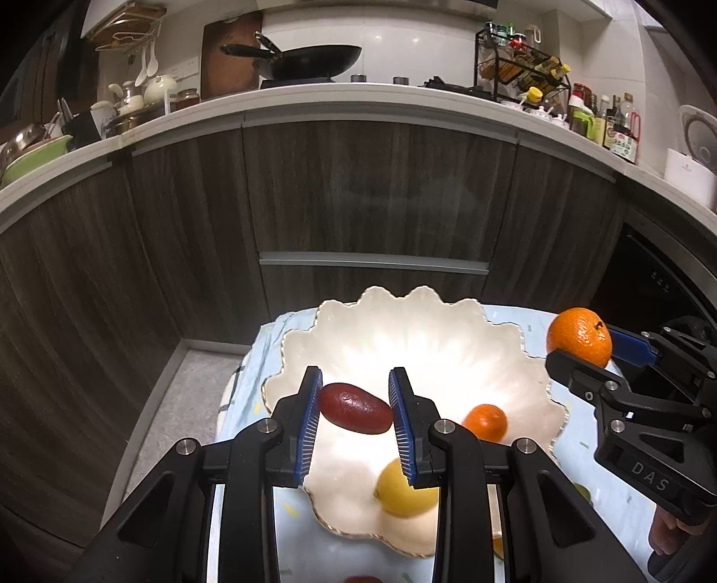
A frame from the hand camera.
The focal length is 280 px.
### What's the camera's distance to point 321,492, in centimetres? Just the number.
17

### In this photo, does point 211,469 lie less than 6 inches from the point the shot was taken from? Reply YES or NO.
YES.

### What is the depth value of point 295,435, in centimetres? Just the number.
8

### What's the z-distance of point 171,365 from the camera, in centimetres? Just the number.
81

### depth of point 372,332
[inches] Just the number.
13

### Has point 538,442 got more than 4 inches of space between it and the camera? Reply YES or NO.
YES.

